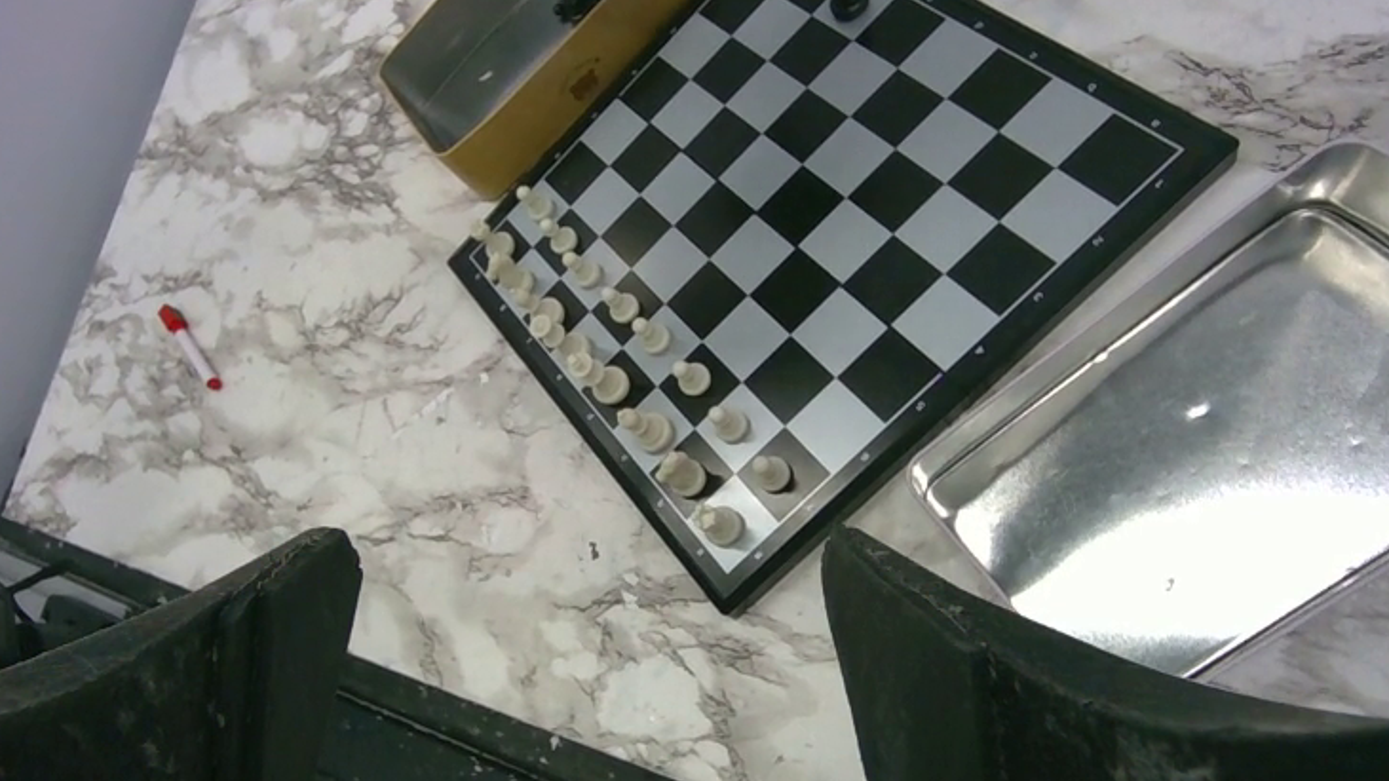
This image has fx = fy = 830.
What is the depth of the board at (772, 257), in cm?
39.0
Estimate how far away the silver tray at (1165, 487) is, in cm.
28.6
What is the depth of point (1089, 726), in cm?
6.5
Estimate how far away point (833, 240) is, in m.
0.391
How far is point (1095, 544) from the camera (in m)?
0.319
